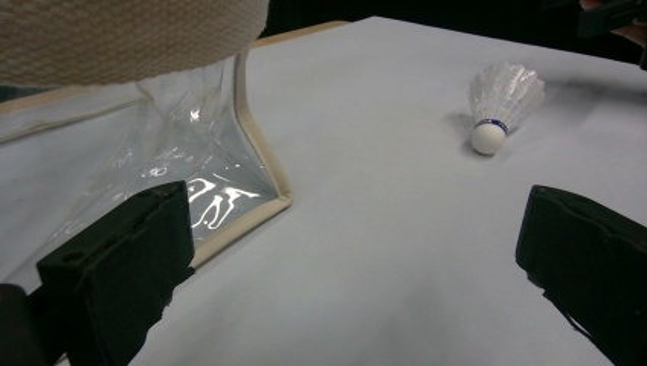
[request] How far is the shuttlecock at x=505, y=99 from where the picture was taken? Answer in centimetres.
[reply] Around 28.0 cm.
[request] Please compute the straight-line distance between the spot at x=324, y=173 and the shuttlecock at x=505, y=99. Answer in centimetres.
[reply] Around 16.9 cm.
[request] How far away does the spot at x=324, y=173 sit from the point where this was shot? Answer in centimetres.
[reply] Around 25.5 cm.
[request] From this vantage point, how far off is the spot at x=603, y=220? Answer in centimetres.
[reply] Around 6.8 cm.
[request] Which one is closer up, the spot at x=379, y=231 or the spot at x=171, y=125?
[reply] The spot at x=379, y=231.
